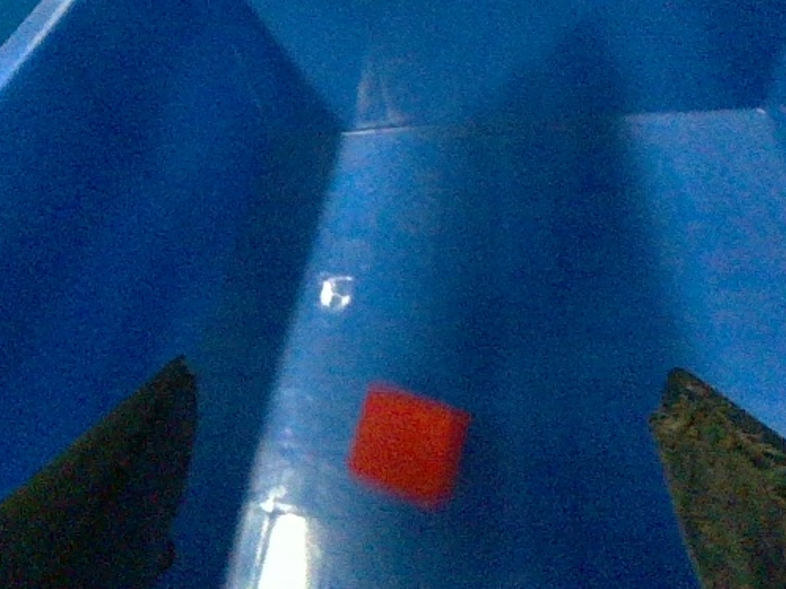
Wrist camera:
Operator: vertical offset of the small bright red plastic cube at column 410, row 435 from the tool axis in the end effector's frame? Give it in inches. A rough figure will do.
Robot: Down: 5in.
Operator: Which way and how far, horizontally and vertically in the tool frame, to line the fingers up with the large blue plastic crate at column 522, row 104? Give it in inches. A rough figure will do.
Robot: Right: 3in, down: 2in.
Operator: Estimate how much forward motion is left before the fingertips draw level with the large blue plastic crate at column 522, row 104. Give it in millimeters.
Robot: 317mm.
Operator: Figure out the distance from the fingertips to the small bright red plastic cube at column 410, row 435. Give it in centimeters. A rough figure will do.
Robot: 17cm.
